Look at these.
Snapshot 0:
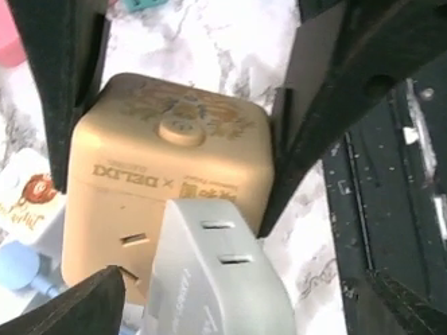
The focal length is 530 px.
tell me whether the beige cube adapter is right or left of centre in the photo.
left
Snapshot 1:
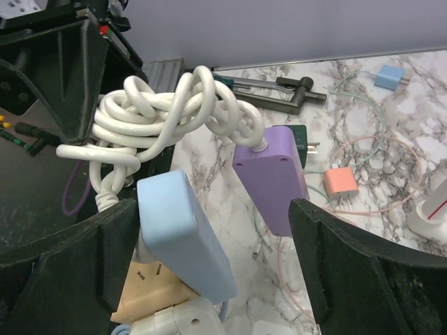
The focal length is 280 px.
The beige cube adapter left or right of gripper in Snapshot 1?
left
